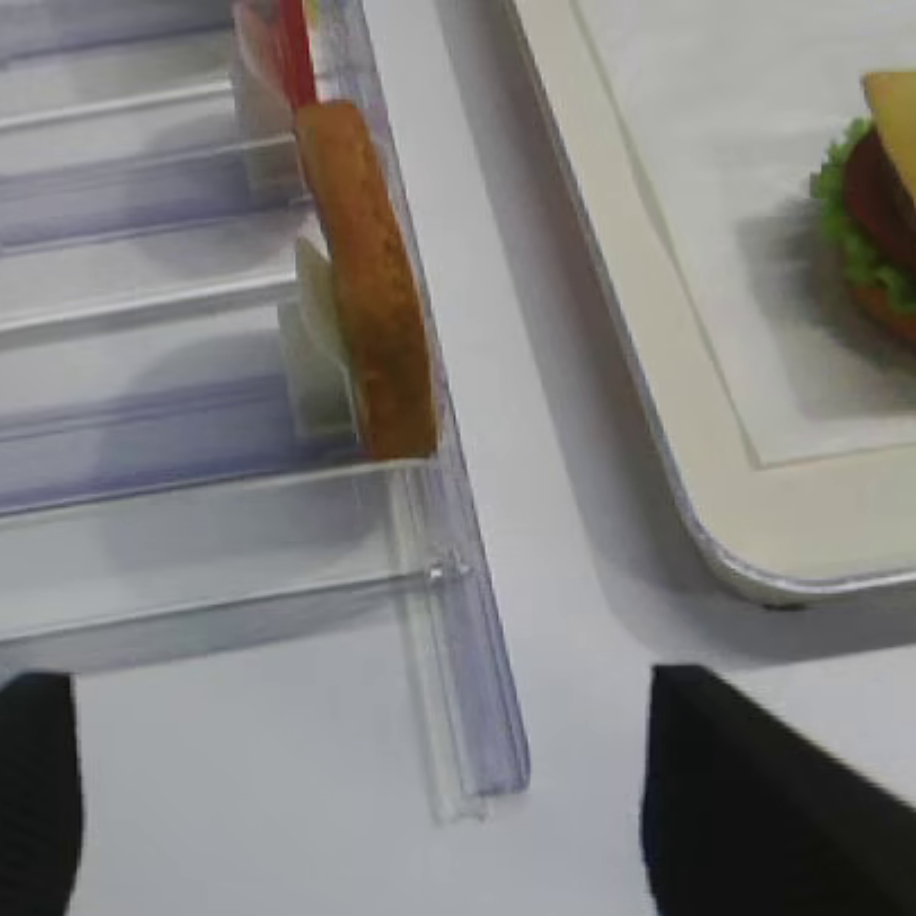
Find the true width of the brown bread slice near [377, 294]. 0.019 meters.
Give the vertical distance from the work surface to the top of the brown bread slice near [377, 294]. 0.094 meters.
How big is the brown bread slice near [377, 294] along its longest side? 0.096 meters.
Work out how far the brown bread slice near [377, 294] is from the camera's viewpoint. 0.260 meters.
